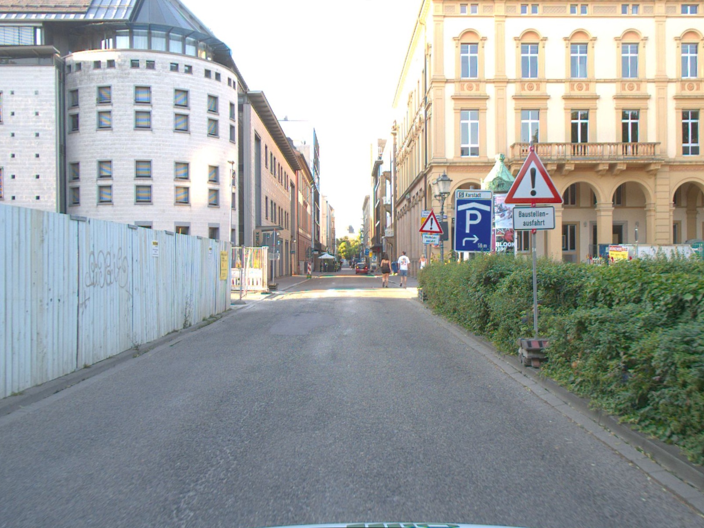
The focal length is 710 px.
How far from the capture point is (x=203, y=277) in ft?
58.2

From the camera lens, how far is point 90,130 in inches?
1444

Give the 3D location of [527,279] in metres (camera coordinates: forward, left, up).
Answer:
(11.56, -2.86, -0.25)

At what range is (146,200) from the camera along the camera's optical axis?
36.7 m

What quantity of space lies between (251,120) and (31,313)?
37.6 m

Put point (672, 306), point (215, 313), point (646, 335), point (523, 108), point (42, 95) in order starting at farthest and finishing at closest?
point (523, 108) > point (42, 95) > point (215, 313) > point (672, 306) > point (646, 335)

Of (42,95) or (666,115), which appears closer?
(42,95)

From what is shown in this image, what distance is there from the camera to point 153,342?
43.5ft

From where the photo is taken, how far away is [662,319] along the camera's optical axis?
24.1 ft

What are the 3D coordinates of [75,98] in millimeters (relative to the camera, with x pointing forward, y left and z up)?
(37476, 14515, 8249)

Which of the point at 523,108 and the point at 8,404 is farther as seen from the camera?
the point at 523,108

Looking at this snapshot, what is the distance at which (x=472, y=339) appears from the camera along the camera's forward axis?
14032 mm

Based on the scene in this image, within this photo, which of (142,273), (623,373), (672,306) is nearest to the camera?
(623,373)

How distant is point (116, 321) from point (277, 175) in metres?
50.4

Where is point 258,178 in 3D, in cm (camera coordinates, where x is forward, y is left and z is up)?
(4937, 650, 564)

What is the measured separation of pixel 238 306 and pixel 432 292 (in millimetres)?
7531

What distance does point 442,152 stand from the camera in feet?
147

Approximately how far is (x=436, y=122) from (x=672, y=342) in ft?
132

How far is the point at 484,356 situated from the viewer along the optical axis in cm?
1180

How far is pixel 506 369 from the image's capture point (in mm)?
10243

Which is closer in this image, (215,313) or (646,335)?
(646,335)

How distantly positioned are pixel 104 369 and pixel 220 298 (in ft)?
33.3

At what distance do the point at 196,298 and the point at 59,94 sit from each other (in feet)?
79.0
